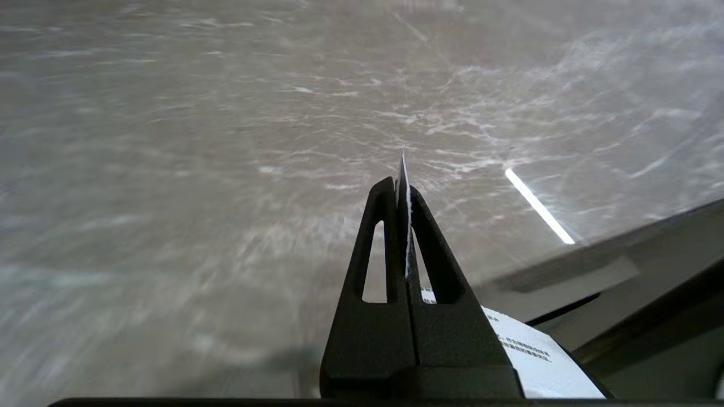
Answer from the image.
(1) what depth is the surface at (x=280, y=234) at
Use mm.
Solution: 222 mm
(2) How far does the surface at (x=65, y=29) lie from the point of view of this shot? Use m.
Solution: 0.361 m
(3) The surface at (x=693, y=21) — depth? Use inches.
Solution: 22.1 in
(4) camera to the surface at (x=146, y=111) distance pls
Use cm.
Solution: 28.8 cm
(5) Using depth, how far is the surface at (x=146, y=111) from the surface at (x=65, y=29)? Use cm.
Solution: 17.3 cm
